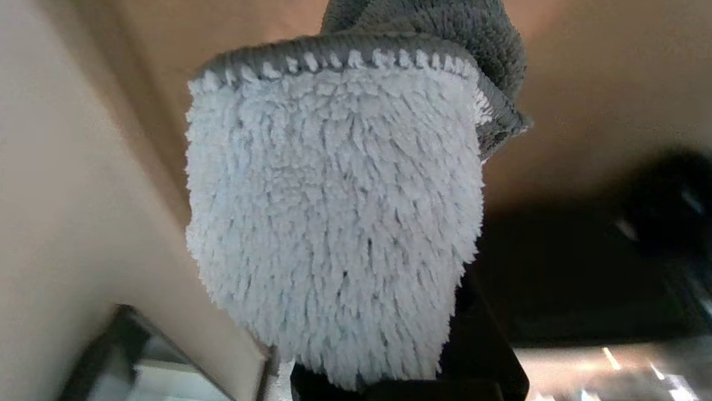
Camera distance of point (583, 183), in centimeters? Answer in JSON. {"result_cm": 48.7}
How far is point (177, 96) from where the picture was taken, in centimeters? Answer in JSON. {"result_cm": 42.2}
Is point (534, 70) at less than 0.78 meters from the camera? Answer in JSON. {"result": true}
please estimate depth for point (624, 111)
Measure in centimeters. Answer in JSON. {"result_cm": 41.0}
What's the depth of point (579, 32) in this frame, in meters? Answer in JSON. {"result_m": 0.355}
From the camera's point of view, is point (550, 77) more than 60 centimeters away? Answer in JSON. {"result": false}
